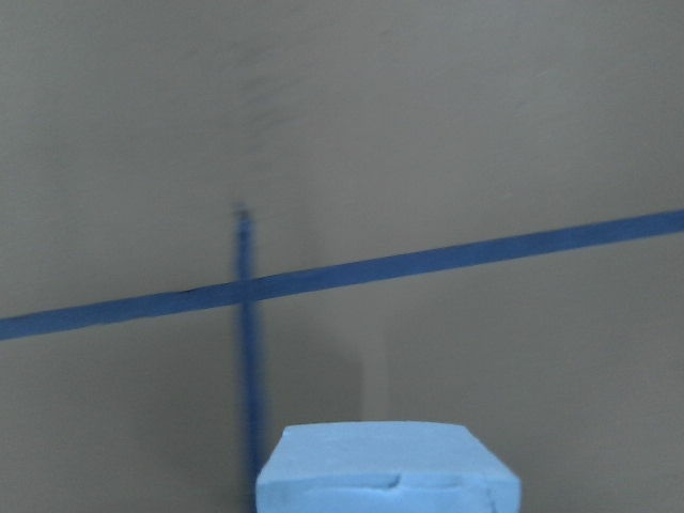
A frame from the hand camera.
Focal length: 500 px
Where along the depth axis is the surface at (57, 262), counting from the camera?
Its depth is about 22.2 cm.
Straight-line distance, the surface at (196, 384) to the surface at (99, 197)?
I'd say 9.5 cm.
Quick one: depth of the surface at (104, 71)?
Roughly 23.2 cm.
